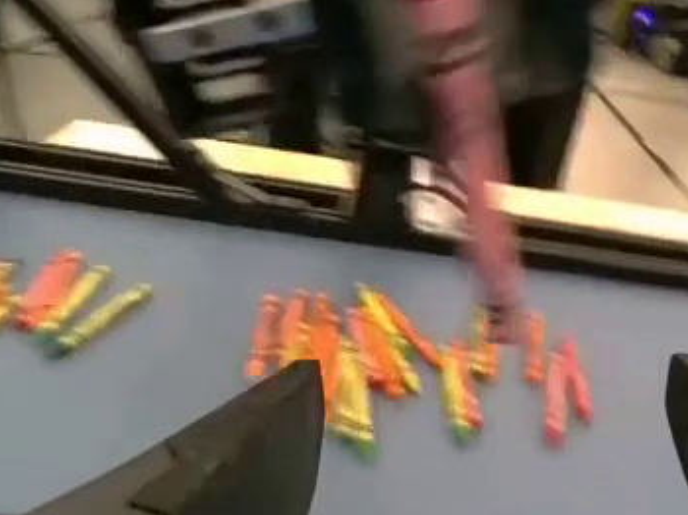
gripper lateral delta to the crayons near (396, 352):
left by 4 cm
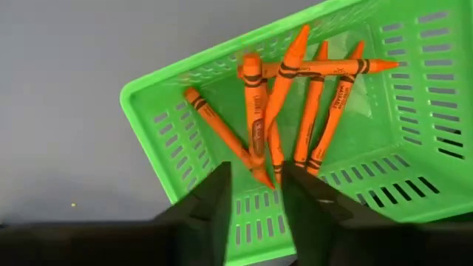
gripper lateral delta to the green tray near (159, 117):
left by 5 cm
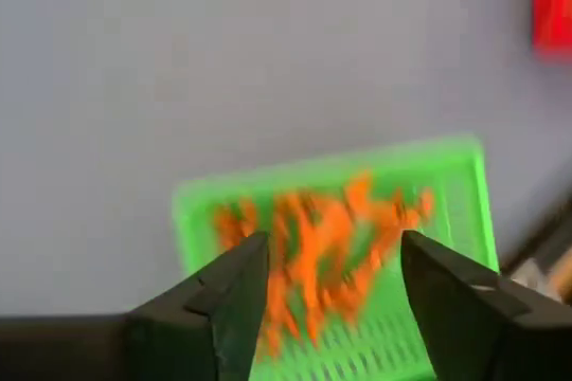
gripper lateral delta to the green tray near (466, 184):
right by 7 cm
